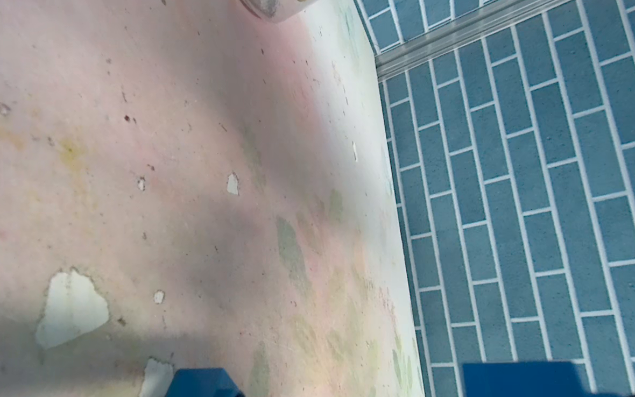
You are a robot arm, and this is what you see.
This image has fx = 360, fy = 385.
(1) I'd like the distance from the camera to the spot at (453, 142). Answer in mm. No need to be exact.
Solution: 738 mm
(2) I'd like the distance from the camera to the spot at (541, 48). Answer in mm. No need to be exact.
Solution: 729 mm
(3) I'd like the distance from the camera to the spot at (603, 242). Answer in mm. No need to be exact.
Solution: 637 mm
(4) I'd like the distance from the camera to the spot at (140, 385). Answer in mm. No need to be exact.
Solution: 89 mm
